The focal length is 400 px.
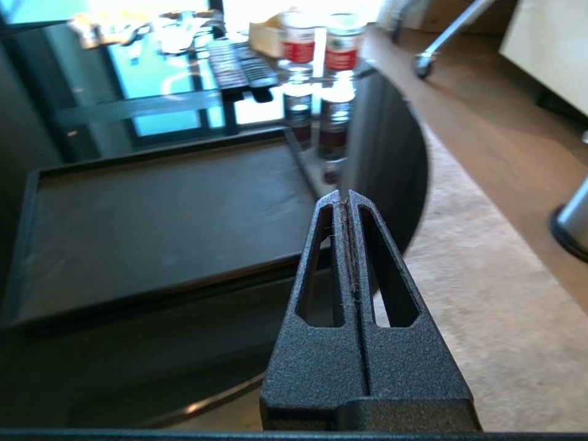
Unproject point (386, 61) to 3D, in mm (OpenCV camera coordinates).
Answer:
(421, -727, 1828)

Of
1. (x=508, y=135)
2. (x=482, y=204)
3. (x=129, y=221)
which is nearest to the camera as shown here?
(x=129, y=221)

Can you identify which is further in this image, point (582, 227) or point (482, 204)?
point (482, 204)

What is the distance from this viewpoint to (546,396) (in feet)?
2.593

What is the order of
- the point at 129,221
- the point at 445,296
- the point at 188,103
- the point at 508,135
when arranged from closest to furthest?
the point at 129,221, the point at 188,103, the point at 445,296, the point at 508,135

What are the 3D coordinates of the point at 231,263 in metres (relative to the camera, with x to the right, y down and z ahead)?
(-0.068, 0.048, 0.443)

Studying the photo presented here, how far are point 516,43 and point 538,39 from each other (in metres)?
0.127

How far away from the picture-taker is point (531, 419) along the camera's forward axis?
76.1 centimetres

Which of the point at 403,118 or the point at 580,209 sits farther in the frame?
the point at 580,209

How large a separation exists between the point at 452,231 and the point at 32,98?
1003 mm

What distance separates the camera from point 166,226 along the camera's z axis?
0.484 metres

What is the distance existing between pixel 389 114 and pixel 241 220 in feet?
1.121

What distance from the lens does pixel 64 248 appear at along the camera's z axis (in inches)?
18.18

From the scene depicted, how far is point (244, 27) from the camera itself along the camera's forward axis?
0.909 metres

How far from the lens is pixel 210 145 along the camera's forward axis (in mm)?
594

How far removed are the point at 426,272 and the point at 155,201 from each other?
28.66 inches

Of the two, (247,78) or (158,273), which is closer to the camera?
(158,273)

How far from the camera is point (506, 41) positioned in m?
1.658

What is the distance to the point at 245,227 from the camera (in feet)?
1.584

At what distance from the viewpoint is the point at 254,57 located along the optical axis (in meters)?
0.805

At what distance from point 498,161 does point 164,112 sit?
1113mm

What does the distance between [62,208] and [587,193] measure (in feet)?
3.806

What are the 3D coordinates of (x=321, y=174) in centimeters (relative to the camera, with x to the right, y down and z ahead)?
(3.8, -6.5, 56.9)
